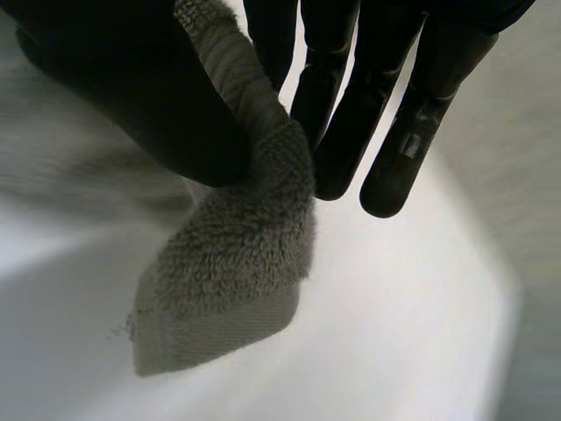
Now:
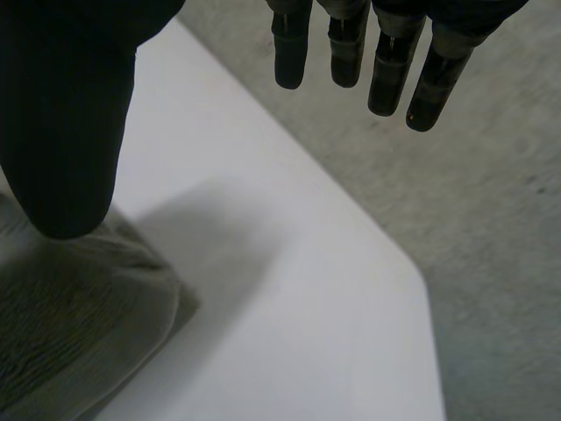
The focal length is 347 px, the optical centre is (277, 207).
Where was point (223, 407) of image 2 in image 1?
[315, 344]
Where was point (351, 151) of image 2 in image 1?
[469, 166]
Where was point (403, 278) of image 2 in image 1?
[485, 295]
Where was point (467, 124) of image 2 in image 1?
out of view
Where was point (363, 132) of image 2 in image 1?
[486, 151]
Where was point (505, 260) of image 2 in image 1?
out of view
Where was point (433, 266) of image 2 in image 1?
[523, 293]
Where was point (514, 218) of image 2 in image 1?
out of view
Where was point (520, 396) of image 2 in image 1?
out of view
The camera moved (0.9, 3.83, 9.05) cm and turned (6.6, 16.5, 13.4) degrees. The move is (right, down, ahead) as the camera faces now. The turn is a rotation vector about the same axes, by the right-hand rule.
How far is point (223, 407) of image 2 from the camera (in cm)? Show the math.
Same point in image 1: (315, 344)
Lens distortion: small
Without the rotation = (315, 344) rotated by (-6.6, -16.5, -13.4) degrees = (252, 390)
Disparity in x = 252 - 223 = 29 px
Pixels from centre = 252 - 277 = -25 px
Depth = (focal length × move right - pixels from centre × move ahead) / disparity = (347 × 0.9 - (-25) × 9.05) / 29 = (312.3 - (-226.25)) / 29 = 538.55 / 29 = 18.6 cm
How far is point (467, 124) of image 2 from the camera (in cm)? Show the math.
Same point in image 1: out of view, so can't triangulate
Estimated depth ≈ 48.6 cm
